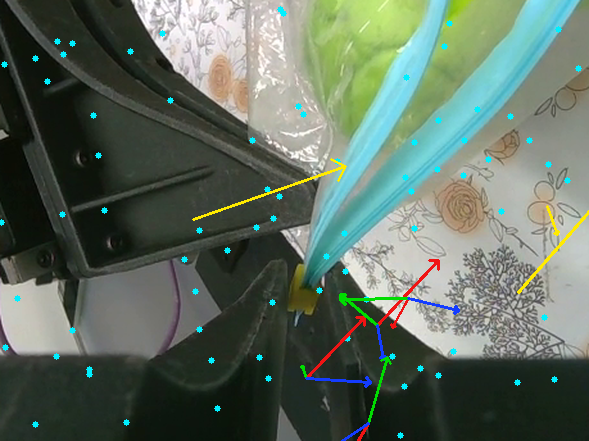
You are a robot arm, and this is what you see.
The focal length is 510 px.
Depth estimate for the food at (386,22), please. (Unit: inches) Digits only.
5.0
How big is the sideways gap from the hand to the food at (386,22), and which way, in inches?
0.8 right
